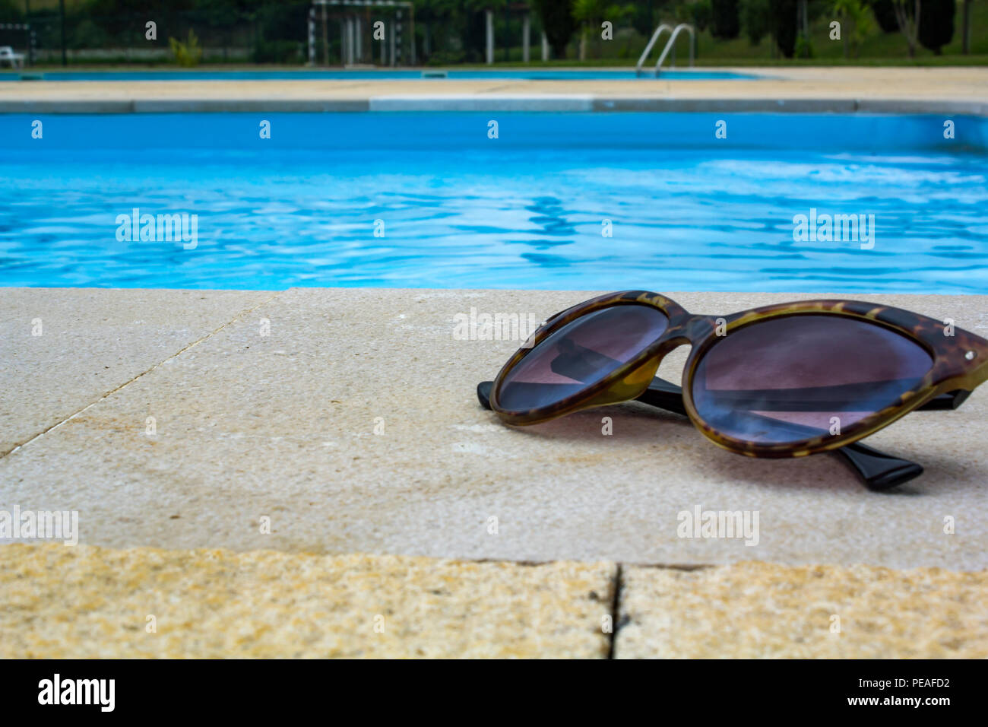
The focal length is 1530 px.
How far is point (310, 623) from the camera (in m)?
0.274
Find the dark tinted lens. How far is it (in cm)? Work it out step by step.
Pixel: (804, 378)
Edges: (694, 395), (931, 358)
Span in the image = sqrt((931 - 694)**2 + (395 - 358)**2) = 240 px
True span ~ 5.2 cm
Depth = focal length * true span / span in the image = 1530 * 5.2 / 240 = 33.1 cm
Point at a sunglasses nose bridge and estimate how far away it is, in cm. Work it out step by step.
Pixel: (691, 328)
Edges: (659, 339), (724, 321)
Span in the image = sqrt((724 - 659)**2 + (339 - 321)**2) = 67 px
True span ~ 1.5 cm
Depth = focal length * true span / span in the image = 1530 * 1.5 / 67 = 34.3 cm
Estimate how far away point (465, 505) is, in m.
0.319
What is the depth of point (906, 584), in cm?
28.3
